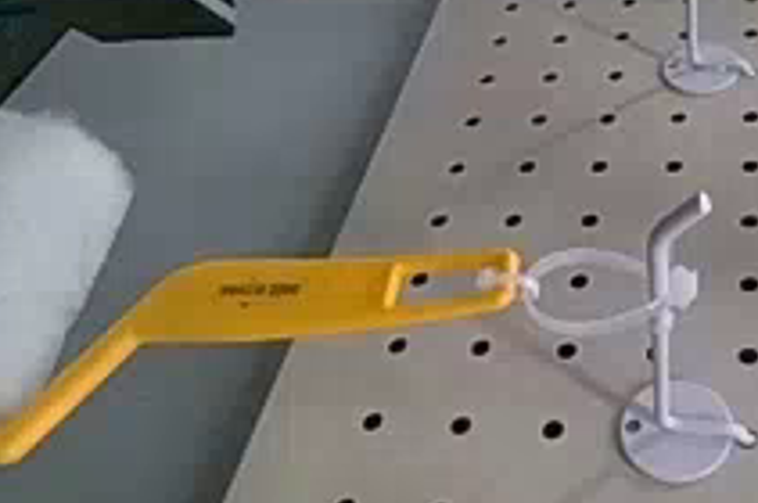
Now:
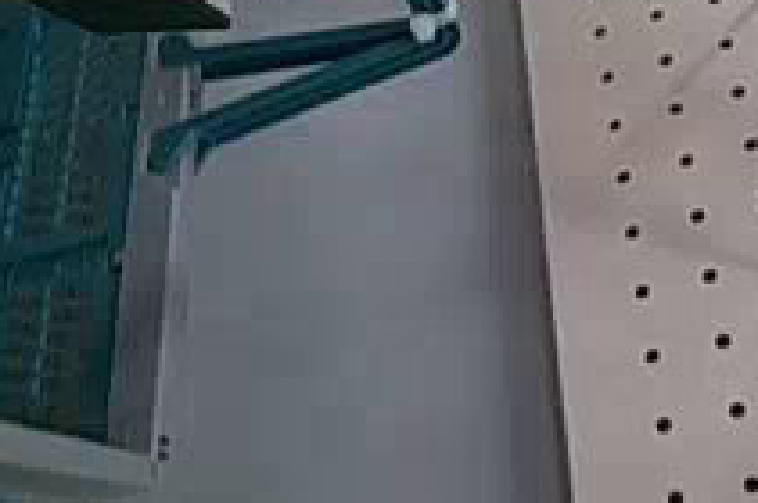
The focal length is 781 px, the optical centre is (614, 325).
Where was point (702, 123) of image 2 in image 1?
[548, 188]
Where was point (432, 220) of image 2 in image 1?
[244, 228]
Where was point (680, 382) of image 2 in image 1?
[389, 462]
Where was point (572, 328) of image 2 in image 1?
[301, 366]
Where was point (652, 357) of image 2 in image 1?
[371, 422]
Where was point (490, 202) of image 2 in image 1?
[311, 225]
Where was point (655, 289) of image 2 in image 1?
[413, 346]
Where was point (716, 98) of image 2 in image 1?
[574, 167]
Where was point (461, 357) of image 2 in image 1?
[191, 378]
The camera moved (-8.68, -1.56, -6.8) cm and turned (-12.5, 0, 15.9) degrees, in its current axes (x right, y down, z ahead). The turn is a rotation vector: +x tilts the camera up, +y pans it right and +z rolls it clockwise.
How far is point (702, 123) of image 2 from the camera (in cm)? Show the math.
Same point in image 1: (548, 188)
Lens distortion: small
Without the rotation = (548, 188) rotated by (12.5, 0, -15.9) degrees = (482, 30)
Disparity in x = 482 − 702 = -220 px
Pixels from centre = 482 − 614 = -132 px
Depth = (focal length × move right − pixels from centre × move ahead) ÷ disparity = (781 × (-8.68) − (-132) × (-6.8)) ÷ (-220) = (-6779.08 − 897.6) ÷ (-220) = -7676.68 ÷ (-220) = 34.9 cm
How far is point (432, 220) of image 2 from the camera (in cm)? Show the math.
Same point in image 1: (244, 228)
Lens distortion: small
Without the rotation = (244, 228) rotated by (12.5, 0, -15.9) degrees = (193, 162)
Disparity in x = 193 − 432 = -239 px
Pixels from centre = 193 − 614 = -421 px
Depth = (focal length × move right − pixels from centre × move ahead) ÷ disparity = (781 × (-8.68) − (-421) × (-6.8)) ÷ (-239) = (-6779.08 − 2862.8) ÷ (-239) = -9641.88 ÷ (-239) = 40.3 cm
